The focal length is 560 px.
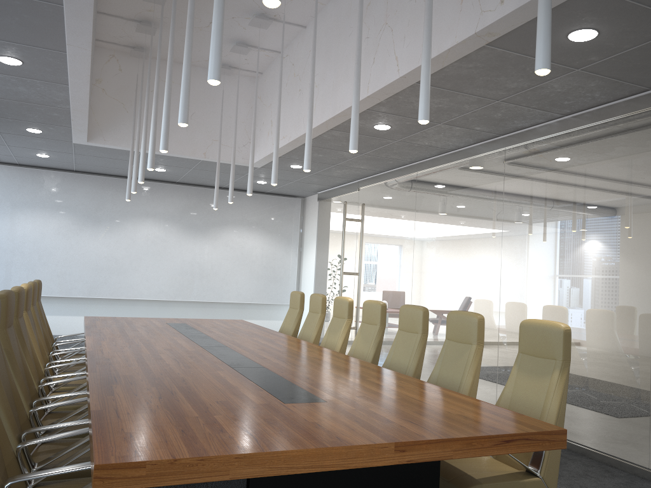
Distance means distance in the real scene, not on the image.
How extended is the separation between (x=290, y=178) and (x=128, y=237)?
3654mm

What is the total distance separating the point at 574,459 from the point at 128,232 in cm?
925

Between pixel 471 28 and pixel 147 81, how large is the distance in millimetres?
4112

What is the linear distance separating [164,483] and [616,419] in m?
4.66

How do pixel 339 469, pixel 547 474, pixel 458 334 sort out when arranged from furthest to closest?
pixel 458 334
pixel 547 474
pixel 339 469

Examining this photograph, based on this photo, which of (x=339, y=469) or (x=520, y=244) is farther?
(x=520, y=244)

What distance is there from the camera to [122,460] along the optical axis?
211cm

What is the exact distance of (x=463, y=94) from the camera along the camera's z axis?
558cm

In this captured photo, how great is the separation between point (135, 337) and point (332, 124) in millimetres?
3338

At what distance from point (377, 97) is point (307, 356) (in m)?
2.70

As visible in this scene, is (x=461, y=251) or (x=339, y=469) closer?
(x=339, y=469)

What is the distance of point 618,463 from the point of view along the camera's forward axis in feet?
17.1

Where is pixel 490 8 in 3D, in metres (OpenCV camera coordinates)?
(1.18, -1.68, 4.03)

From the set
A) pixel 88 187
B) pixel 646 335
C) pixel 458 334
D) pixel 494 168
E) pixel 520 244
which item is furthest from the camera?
pixel 88 187

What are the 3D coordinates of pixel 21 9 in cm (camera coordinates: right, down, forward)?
(-228, -176, 423)

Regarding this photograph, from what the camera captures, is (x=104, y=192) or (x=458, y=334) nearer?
(x=458, y=334)

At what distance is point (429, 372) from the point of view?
8128mm

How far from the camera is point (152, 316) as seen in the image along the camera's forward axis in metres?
12.0

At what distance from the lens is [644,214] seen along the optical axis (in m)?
5.19

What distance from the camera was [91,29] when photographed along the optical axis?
449cm

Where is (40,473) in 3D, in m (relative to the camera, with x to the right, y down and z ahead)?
(-1.25, 1.01, 2.47)

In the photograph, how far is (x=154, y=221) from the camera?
11.9m

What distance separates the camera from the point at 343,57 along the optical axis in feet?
20.9
